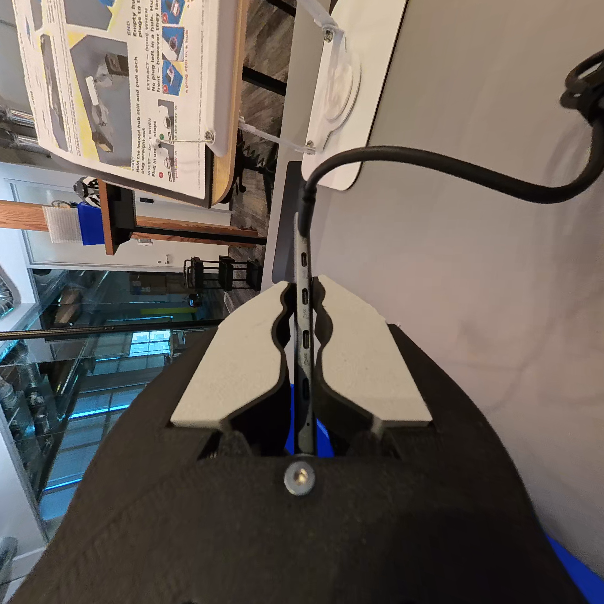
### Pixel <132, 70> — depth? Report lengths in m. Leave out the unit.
0.28

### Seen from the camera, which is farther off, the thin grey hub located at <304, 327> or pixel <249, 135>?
pixel <249, 135>

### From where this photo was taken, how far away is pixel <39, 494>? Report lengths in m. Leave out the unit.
3.74

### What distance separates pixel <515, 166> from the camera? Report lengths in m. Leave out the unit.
0.18

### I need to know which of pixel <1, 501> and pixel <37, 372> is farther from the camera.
pixel <37, 372>

